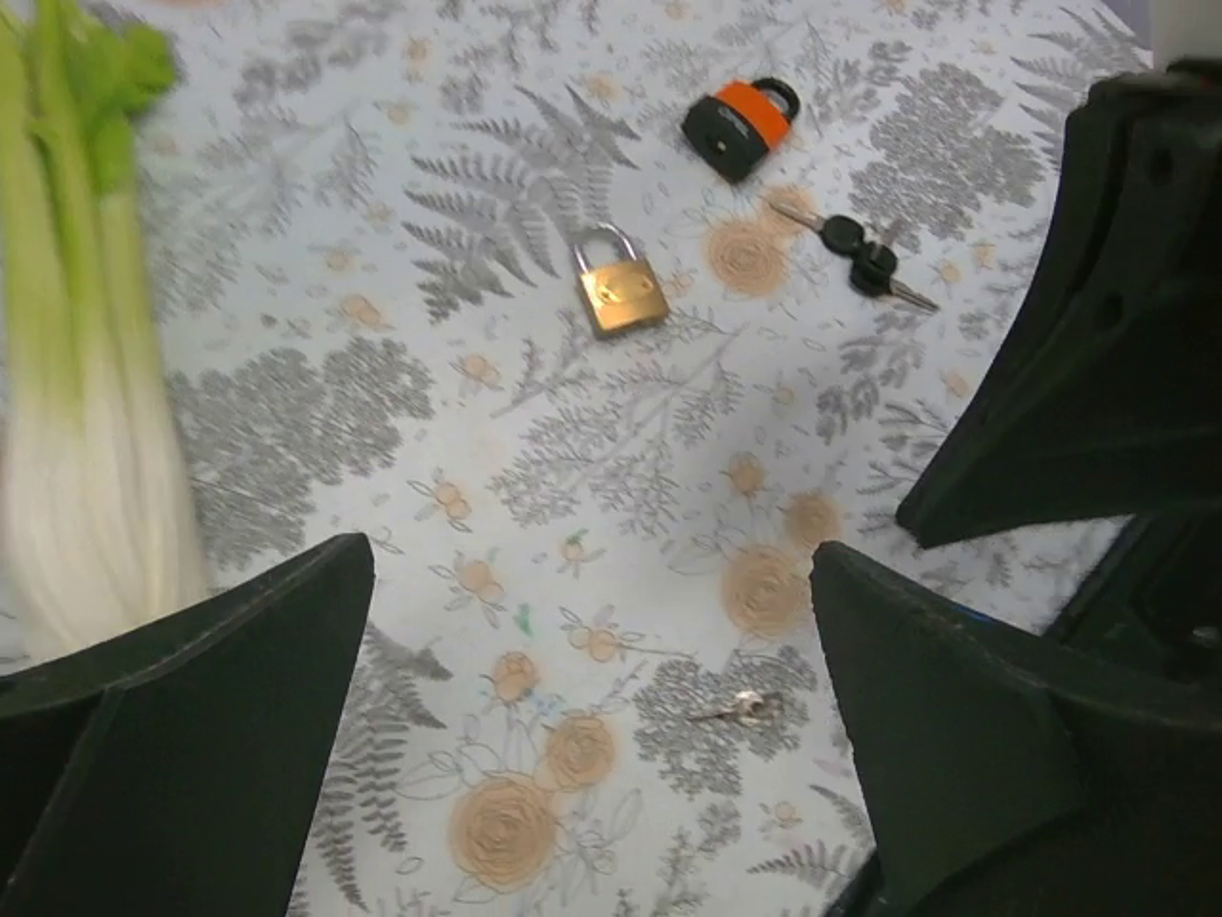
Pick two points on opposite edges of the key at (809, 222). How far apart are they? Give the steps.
True size ≈ 5.2 cm
Edges: (772, 207), (862, 244)
Size in the image = √((862 − 772)² + (244 − 207)²) = 97 px
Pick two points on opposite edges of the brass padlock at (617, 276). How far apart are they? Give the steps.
True size ≈ 3.5 cm
Edges: (582, 288), (649, 266)
Size in the image = √((649 − 582)² + (288 − 266)²) = 71 px
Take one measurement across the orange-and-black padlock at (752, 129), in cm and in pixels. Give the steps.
True size ≈ 4.1 cm
Edges: (717, 93), (772, 149)
Size in the image = √((772 − 717)² + (149 − 93)²) = 78 px
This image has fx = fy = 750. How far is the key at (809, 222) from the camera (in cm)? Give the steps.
Depth = focal length × true size ÷ size in the image = 750 × 5.2 ÷ 97 = 40.2 cm
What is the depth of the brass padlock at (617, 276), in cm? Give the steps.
Depth = focal length × true size ÷ size in the image = 750 × 3.5 ÷ 71 = 37.0 cm
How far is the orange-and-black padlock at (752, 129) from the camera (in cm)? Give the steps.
Depth = focal length × true size ÷ size in the image = 750 × 4.1 ÷ 78 = 39.4 cm
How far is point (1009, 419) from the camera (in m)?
0.198
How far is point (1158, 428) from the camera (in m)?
0.191
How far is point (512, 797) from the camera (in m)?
0.289
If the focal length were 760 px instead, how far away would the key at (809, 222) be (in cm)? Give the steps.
Depth = focal length × true size ÷ size in the image = 760 × 5.2 ÷ 97 = 40.7 cm
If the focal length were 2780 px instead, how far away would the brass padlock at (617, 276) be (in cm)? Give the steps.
Depth = focal length × true size ÷ size in the image = 2780 × 3.5 ÷ 71 = 137.0 cm
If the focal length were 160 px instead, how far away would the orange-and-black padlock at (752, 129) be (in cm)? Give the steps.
Depth = focal length × true size ÷ size in the image = 160 × 4.1 ÷ 78 = 8.4 cm
